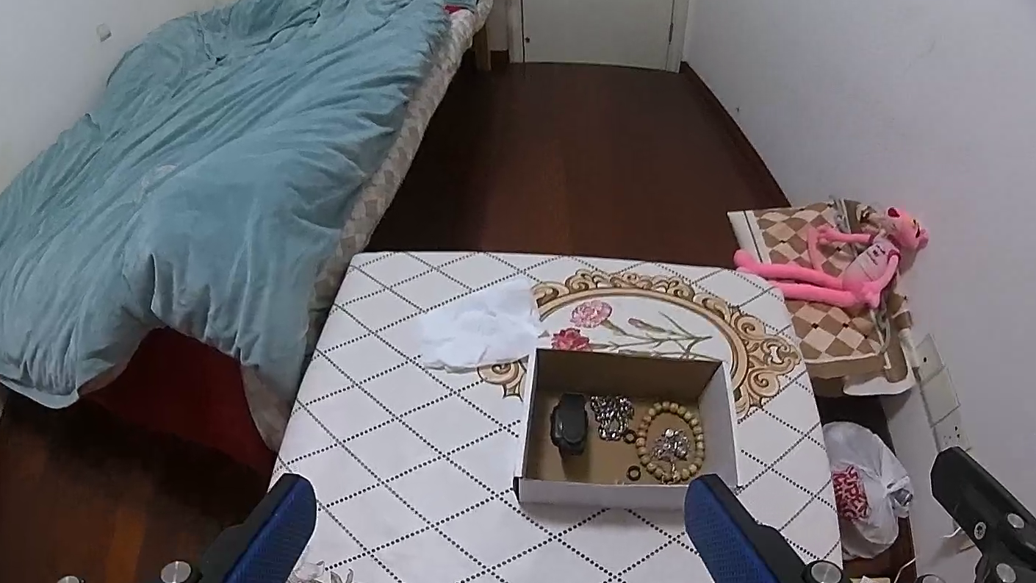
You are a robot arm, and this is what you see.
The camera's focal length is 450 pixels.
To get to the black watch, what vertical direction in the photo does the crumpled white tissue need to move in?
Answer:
down
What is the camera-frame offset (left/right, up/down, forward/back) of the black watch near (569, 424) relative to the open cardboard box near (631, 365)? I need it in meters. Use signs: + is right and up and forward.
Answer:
-0.061, -0.046, -0.029
